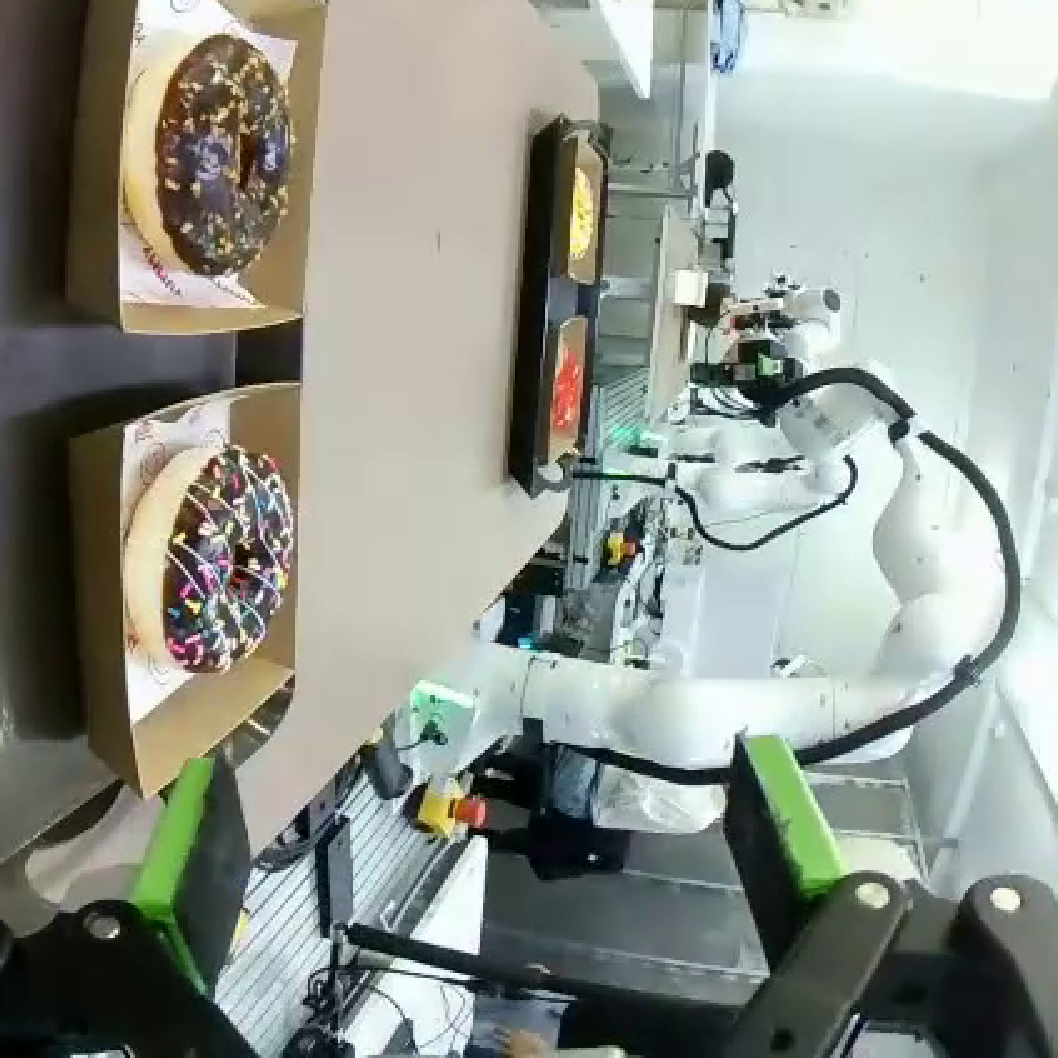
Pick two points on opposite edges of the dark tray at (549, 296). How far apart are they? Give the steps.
Real span ≈ 38.0 cm
Opposite edges: (543, 492), (574, 123)
Apparent span = √((574 - 543)² + (492 - 123)²) = 370 px
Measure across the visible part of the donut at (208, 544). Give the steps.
Real span ≈ 8.8 cm
Opposite edges: (194, 671), (219, 448)
Apparent span = √((219 - 194)² + (671 - 448)²) = 224 px
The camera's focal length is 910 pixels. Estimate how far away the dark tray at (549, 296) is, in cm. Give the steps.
Distance from the camera = focal length × real span / apparent span = 910 × 38.0 / 370 = 93.5 cm
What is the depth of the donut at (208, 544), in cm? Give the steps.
Distance from the camera = focal length × real span / apparent span = 910 × 8.8 / 224 = 35.8 cm
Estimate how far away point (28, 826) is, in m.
0.291
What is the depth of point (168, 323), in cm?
31.7
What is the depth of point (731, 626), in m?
2.803
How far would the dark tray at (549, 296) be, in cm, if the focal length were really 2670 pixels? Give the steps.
Distance from the camera = focal length × real span / apparent span = 2670 × 38.0 / 370 = 274.2 cm
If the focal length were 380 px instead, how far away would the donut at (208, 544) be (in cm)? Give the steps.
Distance from the camera = focal length × real span / apparent span = 380 × 8.8 / 224 = 14.9 cm
